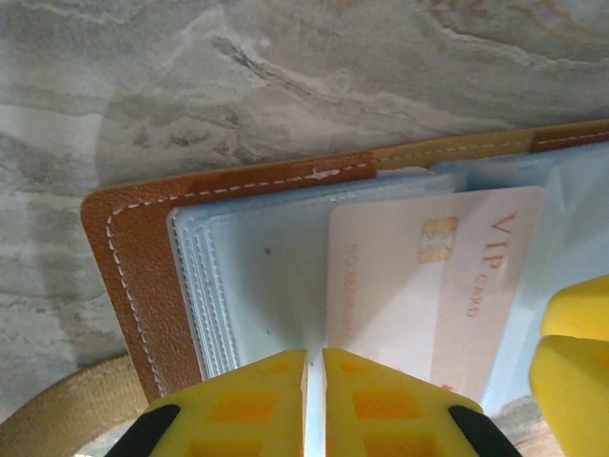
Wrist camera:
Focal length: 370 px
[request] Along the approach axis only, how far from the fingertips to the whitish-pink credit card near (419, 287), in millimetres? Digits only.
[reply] 12
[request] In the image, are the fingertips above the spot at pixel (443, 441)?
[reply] yes
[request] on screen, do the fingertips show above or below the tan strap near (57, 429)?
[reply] above
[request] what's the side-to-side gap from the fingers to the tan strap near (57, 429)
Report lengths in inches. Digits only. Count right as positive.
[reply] -2.3
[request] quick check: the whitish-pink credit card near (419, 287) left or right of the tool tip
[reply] right
